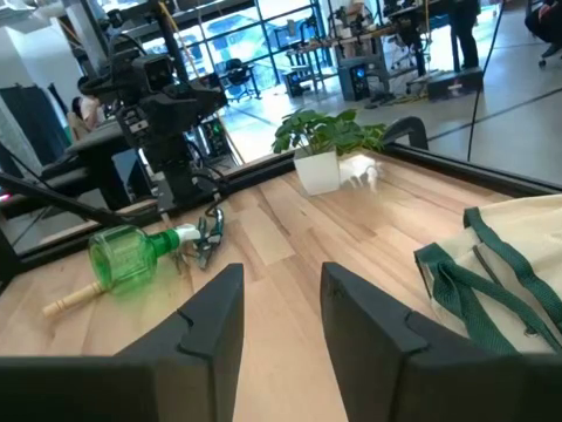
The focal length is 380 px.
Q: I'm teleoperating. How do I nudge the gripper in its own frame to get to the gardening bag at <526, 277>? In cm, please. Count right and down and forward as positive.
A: 16.3, 6.5, 11.2
